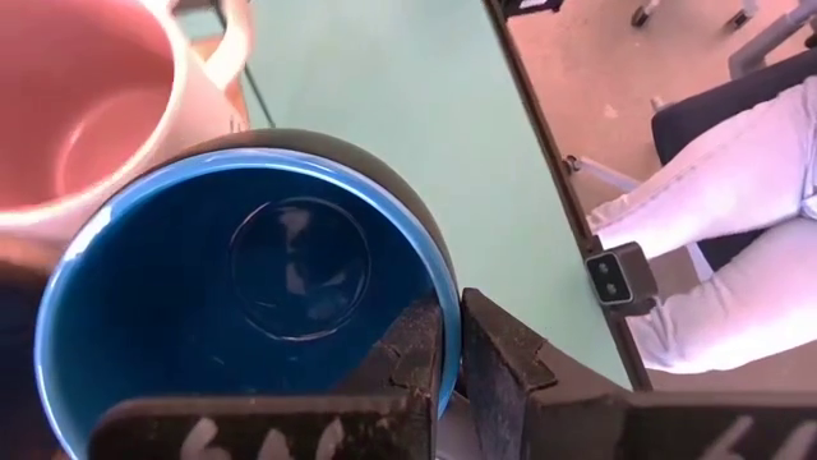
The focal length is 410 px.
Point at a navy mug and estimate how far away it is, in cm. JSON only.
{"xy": [239, 274], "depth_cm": 15.3}
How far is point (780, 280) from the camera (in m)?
0.665
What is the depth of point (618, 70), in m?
1.503
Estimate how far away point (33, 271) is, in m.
0.197
